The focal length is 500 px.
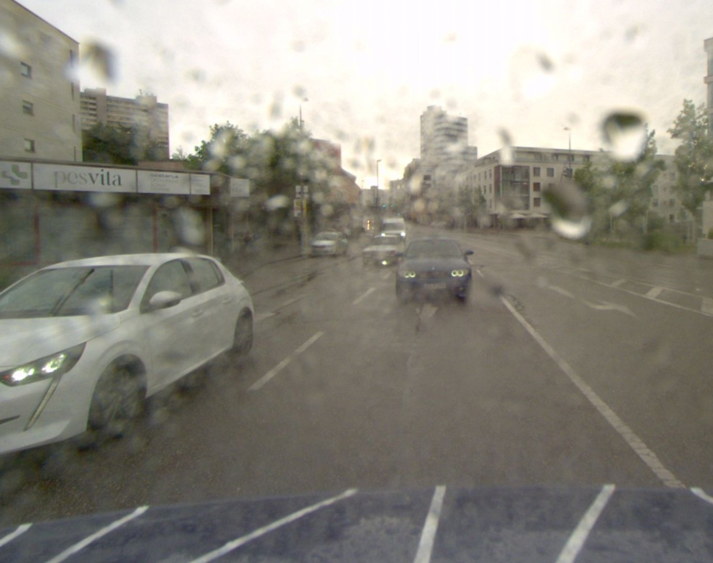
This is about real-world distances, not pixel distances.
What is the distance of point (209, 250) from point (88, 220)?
30.9ft

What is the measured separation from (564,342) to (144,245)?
1802 cm

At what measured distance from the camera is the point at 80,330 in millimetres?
4638

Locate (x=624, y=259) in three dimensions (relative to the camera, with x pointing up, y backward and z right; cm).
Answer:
(96, -2120, 1244)

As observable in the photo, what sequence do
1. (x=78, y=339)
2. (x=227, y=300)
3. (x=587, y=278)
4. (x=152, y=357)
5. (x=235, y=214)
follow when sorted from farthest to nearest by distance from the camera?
(x=235, y=214) → (x=587, y=278) → (x=227, y=300) → (x=152, y=357) → (x=78, y=339)

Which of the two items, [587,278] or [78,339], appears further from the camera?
[587,278]

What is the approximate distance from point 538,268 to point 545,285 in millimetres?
5509

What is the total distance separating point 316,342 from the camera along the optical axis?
323 inches

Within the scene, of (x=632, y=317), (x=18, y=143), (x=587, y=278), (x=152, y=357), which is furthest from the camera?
(x=18, y=143)

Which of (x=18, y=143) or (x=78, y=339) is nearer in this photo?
(x=78, y=339)

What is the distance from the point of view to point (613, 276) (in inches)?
582

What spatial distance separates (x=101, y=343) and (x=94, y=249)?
669 inches

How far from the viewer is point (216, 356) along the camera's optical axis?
6.25 metres

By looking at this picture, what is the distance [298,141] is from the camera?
47.3 m

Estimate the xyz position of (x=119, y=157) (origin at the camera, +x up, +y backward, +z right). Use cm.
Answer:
(1462, -6234, -2660)

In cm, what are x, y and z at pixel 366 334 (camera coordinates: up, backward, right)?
(-88, -861, 26)

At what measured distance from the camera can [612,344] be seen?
667cm

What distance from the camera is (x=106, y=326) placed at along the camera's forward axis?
15.6ft

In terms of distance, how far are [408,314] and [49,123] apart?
42431 mm

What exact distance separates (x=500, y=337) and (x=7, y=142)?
40668 mm

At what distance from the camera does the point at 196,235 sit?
1054 inches

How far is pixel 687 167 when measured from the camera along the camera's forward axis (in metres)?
21.3

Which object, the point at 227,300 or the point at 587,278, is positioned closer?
the point at 227,300
